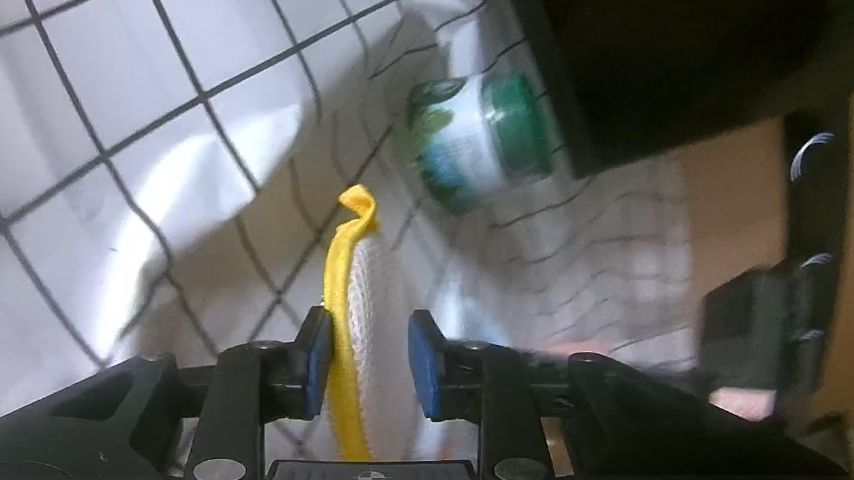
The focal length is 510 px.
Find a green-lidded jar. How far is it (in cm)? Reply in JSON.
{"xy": [479, 132], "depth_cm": 26.7}
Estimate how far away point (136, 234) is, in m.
0.132
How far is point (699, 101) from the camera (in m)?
0.278
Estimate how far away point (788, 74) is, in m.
0.247
